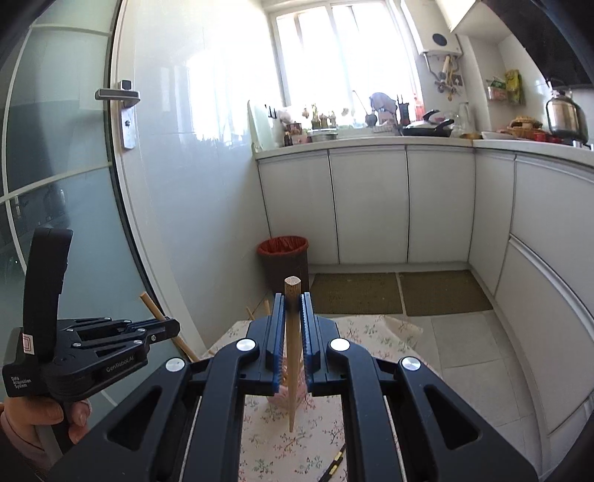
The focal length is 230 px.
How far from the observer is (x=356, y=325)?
59.0 cm

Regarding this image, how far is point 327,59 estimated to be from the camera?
1.387m

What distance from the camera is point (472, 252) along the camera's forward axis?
1.007 meters

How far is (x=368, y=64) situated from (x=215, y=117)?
1350mm

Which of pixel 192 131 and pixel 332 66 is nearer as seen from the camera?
pixel 192 131

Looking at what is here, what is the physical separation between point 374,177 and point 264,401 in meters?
1.062

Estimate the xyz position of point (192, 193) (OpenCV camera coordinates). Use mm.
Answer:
(-360, -185, 755)

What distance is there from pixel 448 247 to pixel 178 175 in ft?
4.453

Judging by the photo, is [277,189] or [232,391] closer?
[232,391]

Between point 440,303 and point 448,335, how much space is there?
0.228m

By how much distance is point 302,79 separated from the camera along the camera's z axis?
151.4cm

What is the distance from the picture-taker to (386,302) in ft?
3.460

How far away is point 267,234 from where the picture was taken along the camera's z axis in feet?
4.442

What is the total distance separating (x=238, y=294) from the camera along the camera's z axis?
104.0 cm

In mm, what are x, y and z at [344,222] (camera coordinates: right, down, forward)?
(280, -122, 1216)

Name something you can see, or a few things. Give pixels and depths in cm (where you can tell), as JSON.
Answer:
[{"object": "black chopstick", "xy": [336, 460]}, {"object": "mostly hidden pink holder", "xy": [283, 398], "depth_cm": 37.7}]

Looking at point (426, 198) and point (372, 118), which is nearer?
point (426, 198)

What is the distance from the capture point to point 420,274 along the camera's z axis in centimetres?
120.8
